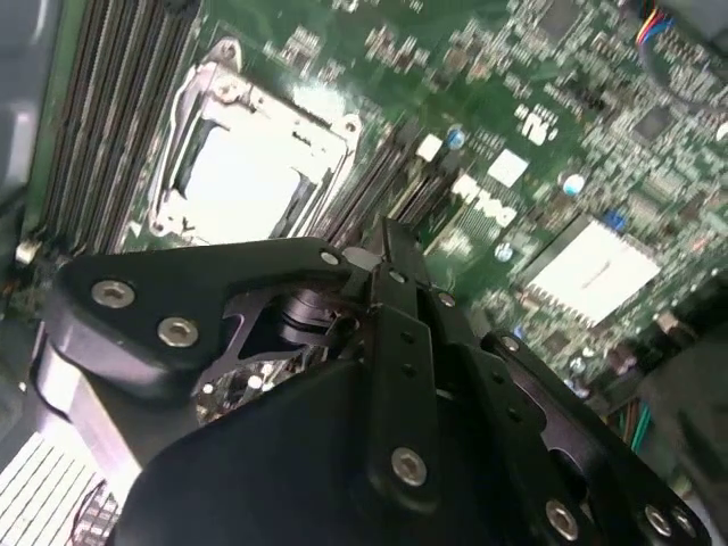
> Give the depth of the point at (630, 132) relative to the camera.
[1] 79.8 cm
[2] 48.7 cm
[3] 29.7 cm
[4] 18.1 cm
4
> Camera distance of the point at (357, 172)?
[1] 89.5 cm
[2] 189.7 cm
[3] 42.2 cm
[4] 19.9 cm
4
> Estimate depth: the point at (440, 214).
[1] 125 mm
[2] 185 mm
2
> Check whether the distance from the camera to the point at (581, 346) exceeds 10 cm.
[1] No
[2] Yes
2
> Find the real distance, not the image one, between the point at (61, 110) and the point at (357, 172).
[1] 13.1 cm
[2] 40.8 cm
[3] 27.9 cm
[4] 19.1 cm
1
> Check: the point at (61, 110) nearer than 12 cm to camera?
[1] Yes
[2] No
2
